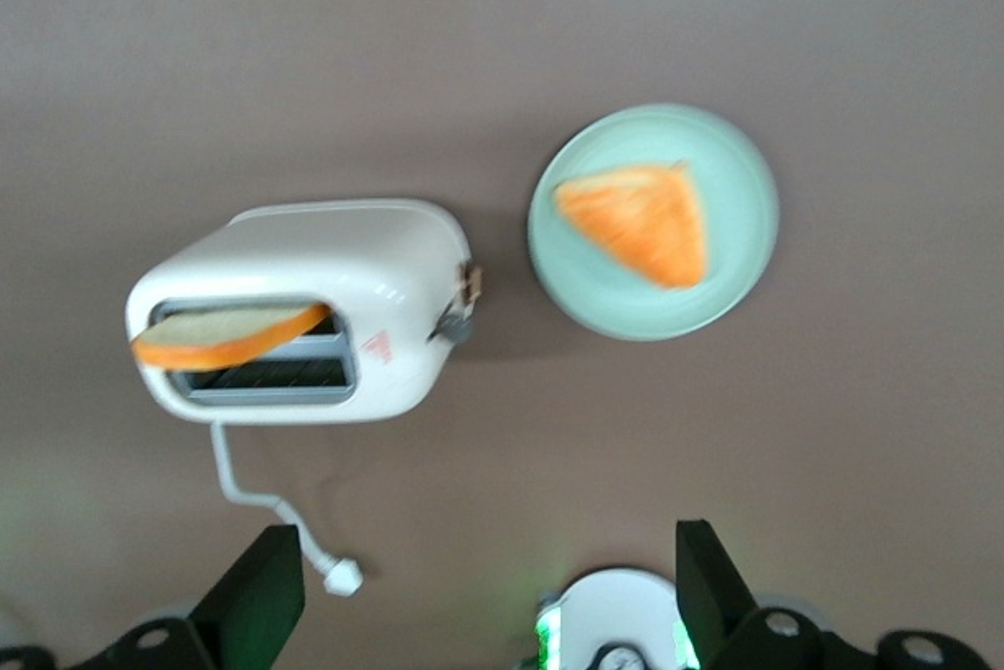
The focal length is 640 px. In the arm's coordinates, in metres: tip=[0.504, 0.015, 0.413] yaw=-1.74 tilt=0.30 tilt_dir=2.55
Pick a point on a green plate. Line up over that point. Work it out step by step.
Green plate: pixel (599, 292)
Spot straight below the gripper: (584, 172)
Error right in the picture ≈ 0.015 m
Error up in the picture ≈ -0.109 m
Picture right, in the arm's axes = (cos(yaw), sin(yaw)) = (cos(-1.74), sin(-1.74)) = (-0.168, -0.986)
Picture up, in the arm's axes = (-sin(yaw), cos(yaw)) = (0.986, -0.168)
Move = error right · picture right + error up · picture up = 0.015 · (-0.168, -0.986) + (-0.109) · (0.986, -0.168) = (-0.110, 0.004) m
New position = tip + move = (0.504, 0.015) + (-0.110, 0.004) = (0.394, 0.019) m
Distance to move = √((-0.110)² + 0.004²) = 0.110 m
Lined up already (within 0.02 m)? 0.110 ≥ 0.02, so no
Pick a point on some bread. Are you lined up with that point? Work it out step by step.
Bread: pixel (638, 213)
Spot straight below the gripper: (584, 172)
Error right in the picture ≈ 0.045 m
Error up in the picture ≈ -0.026 m
Picture right, in the arm's axes = (cos(yaw), sin(yaw)) = (cos(-1.74), sin(-1.74)) = (-0.168, -0.986)
Picture up, in the arm's axes = (-sin(yaw), cos(yaw)) = (0.986, -0.168)
Move = error right · picture right + error up · picture up = 0.045 · (-0.168, -0.986) + (-0.026) · (0.986, -0.168) = (-0.033, -0.040) m
New position = tip + move = (0.504, 0.015) + (-0.033, -0.040) = (0.471, -0.025) m
Distance to move = √((-0.033)² + (-0.040)²) = 0.052 m
Lined up (within 0.02 m)? 0.052 ≥ 0.02, so no
